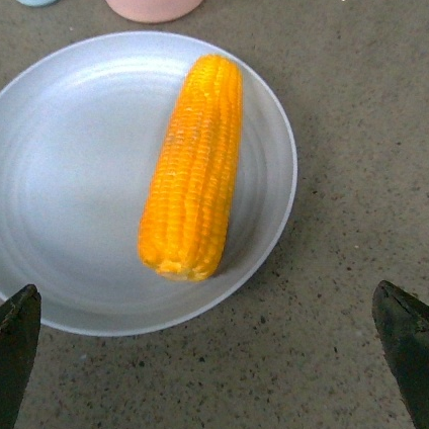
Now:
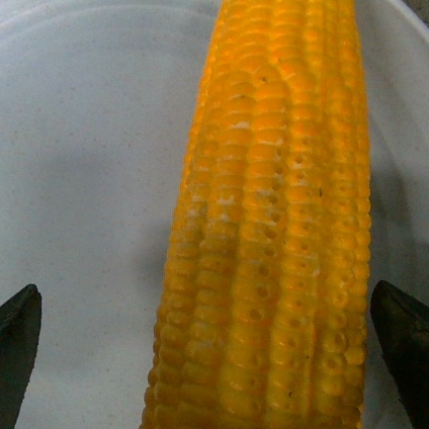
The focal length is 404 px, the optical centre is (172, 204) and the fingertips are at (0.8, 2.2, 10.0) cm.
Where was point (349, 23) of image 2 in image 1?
[234, 81]
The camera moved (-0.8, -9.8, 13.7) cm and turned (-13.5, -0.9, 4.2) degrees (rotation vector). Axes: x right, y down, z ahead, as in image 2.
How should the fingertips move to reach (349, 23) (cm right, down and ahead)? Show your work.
Same point in image 1: (234, 81)
Lens distortion: small
Without the rotation = (234, 81) rotated by (13.5, 0.9, -4.2) degrees = (234, -39)
Parallax in x = 234 − 349 = -115 px
Pixels from centre = 234 − 172 = 62 px
Depth = (focal length × move right − pixels from centre × move ahead) ÷ parallax = (404 × (-0.8) − 62 × 13.7) ÷ (-115) = (-323.2 − 849.4) ÷ (-115) = -1172.6 ÷ (-115) = 10.2 cm
Right of the camera = (x − centre x) × depth ÷ focal length = (349 − 172) × 10.2 ÷ 404 = 4.5 cm
Down from the camera = (y − centre y) × depth ÷ focal length = (23 − 204) × 10.2 ÷ 404 = -4.6 cm
Offset = (right, down, depth) − fingertips = (4.5, -4.6, 10.2) − (0.8, 2.2, 10.0) = (3.7, -6.8, 0.2) cm
Between the fingers? no
